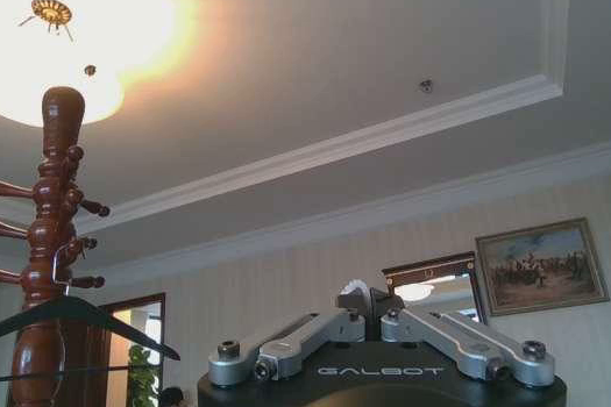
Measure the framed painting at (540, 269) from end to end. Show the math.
Physical span ≈ 78.1 cm
Opposite edges: (485, 280), (596, 259)
Span in the image = √((596 − 485)² + (280 − 259)²) = 113 px
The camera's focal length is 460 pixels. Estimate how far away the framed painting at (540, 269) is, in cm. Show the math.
Depth = focal length × physical span ÷ span in the image = 460 × 78.1 ÷ 113 = 317.9 cm
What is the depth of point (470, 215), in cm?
366.6
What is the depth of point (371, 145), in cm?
307.8
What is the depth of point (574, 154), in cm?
345.9
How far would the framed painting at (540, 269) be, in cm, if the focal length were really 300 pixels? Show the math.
Depth = focal length × physical span ÷ span in the image = 300 × 78.1 ÷ 113 = 207.3 cm
